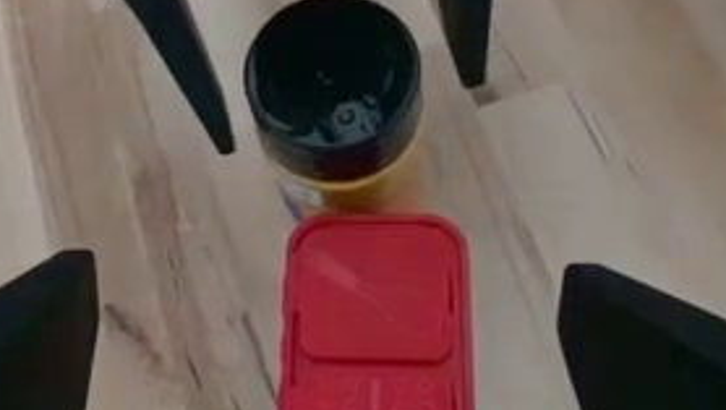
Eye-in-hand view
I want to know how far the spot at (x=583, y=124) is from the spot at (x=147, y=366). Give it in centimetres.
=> 18.2 cm.
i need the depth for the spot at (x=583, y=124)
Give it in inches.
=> 12.7 in.
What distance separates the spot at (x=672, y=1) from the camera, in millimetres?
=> 338 mm.
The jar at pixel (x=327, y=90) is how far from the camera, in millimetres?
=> 209 mm.
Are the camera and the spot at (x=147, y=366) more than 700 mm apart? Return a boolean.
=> False
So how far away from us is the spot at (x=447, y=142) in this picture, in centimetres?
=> 32.4 cm.
